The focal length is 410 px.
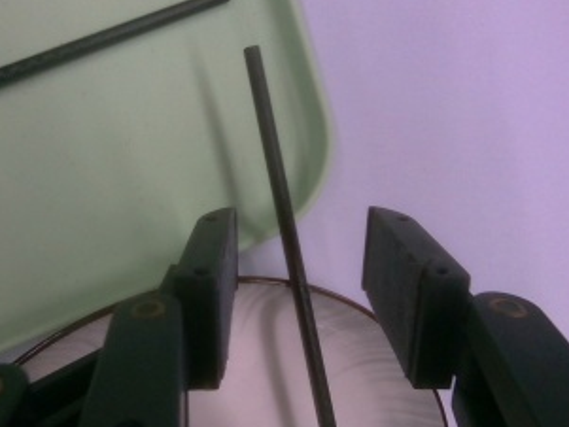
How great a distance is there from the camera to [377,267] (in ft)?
0.312

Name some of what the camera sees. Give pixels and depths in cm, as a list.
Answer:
- white plate (261, 363): 15.1 cm

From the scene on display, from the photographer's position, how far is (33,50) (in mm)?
124

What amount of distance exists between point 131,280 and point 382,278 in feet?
0.297

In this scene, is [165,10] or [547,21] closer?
[165,10]

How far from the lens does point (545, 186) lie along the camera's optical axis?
221 mm

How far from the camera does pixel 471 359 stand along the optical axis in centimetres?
7.0

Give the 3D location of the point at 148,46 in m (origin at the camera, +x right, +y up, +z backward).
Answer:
(-0.046, 0.057, -0.136)

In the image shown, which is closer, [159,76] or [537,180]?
[159,76]

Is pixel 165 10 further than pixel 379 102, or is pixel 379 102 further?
pixel 379 102

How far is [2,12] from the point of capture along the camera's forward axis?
0.120m

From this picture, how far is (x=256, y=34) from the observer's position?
14.7cm

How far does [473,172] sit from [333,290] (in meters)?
0.091

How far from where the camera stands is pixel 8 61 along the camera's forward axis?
0.122 metres

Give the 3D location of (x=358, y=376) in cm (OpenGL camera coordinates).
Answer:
(2.7, -6.1, -15.3)

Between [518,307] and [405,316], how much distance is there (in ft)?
0.062

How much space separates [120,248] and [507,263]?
19.0cm

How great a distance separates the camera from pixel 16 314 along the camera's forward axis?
0.129 metres
